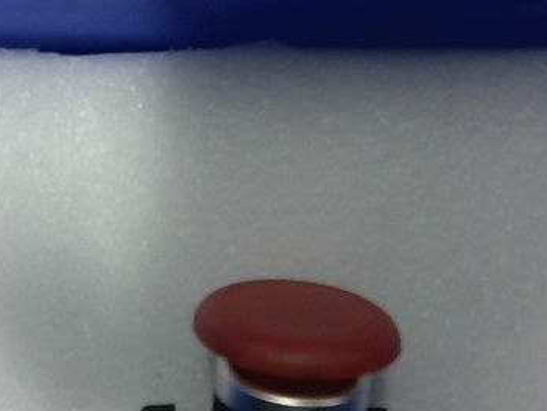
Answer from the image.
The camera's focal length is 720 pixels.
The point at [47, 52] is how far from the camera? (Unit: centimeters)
15.2 cm
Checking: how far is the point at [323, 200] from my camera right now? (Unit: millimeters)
155 mm
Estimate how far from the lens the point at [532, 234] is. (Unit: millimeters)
160 mm
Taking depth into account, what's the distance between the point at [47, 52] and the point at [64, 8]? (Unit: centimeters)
1.9 cm
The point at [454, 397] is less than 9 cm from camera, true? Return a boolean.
False
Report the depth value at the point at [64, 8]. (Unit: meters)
0.136 m
